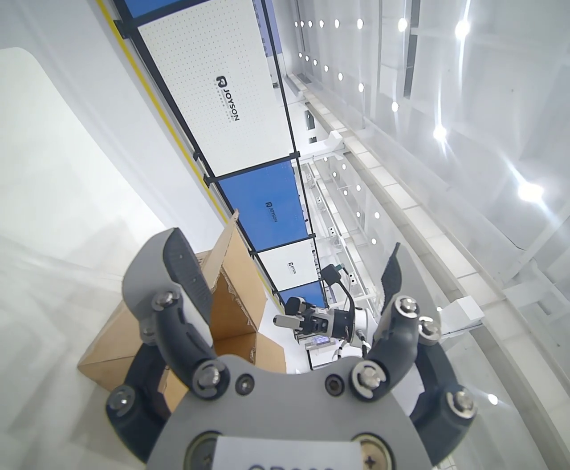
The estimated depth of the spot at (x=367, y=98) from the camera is 250 inches.
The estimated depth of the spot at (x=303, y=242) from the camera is 142 inches.
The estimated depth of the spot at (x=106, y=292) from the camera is 14 inches.
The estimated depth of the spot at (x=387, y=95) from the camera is 223 inches.
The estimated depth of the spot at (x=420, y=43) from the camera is 166 inches.
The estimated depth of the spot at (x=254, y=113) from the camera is 84 inches.
